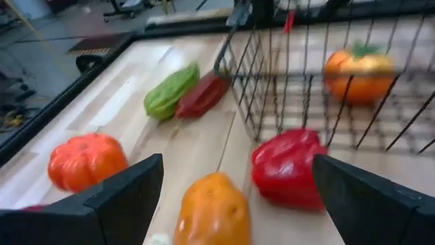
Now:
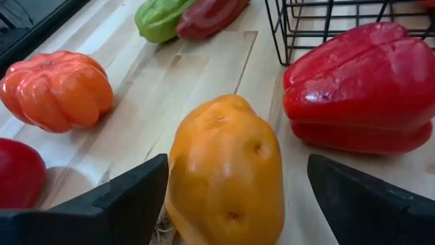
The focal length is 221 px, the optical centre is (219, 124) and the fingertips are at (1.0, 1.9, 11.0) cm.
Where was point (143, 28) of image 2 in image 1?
[150, 110]
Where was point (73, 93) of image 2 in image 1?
[101, 168]
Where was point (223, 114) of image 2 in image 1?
[213, 189]
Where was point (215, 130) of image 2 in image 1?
[208, 200]
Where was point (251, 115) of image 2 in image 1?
[230, 188]
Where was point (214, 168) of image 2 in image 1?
[209, 225]
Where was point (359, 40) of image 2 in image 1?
[293, 139]
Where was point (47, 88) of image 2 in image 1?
[85, 165]
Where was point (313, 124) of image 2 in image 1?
[271, 190]
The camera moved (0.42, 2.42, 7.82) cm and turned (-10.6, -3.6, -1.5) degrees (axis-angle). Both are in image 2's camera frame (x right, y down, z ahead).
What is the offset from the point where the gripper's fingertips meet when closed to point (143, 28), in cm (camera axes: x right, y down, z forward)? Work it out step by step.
Same point in image 1: (150, 110)
Lens distortion: small
With the camera's turn undone = (150, 110) rotated by (10.6, 3.6, 1.5) degrees = (164, 67)
Parallax in y = 67 − 28 = 39 px
Pixels from centre = 67 − 124 = -57 px
Depth = (focal length × move down − pixels from centre × move ahead) ÷ parallax = (221 × 2.42 − (-57) × 7.82) ÷ 39 = (534.82 − (-445.74)) ÷ 39 = 980.56 ÷ 39 = 25.1 cm
Right of the camera ≈ -8.8 cm
Down from the camera ≈ -11.1 cm
Offset = (right, down, depth) − fingertips = (-8.8, -11.1, 25.1) − (1.0, 1.9, 11.0) = (-9.8, -13.0, 14.1) cm
Between the fingers? no
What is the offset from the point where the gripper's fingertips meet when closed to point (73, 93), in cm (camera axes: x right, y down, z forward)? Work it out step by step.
Same point in image 1: (101, 168)
Lens distortion: small
With the camera's turn undone = (101, 168) rotated by (10.6, 3.6, 1.5) degrees = (120, 123)
Parallax in x = 120 − 73 = 47 px
Pixels from centre = 120 − 219 = -99 px
Depth = (focal length × move right − pixels from centre × move ahead) ÷ parallax = (221 × 0.42 − (-99) × 7.82) ÷ 47 = (92.82 − (-774.18)) ÷ 47 = 867 ÷ 47 = 18.4 cm
Right of the camera = (x − centre x) × depth ÷ focal length = (73 − 219) × 18.4 ÷ 221 = -12.2 cm
Down from the camera = (y − centre y) × depth ÷ focal length = (93 − 124) × 18.4 ÷ 221 = -2.6 cm
Offset = (right, down, depth) − fingertips = (-12.2, -2.6, 18.4) − (1.0, 1.9, 11.0) = (-13.2, -4.5, 7.4) cm
Between the fingers? no
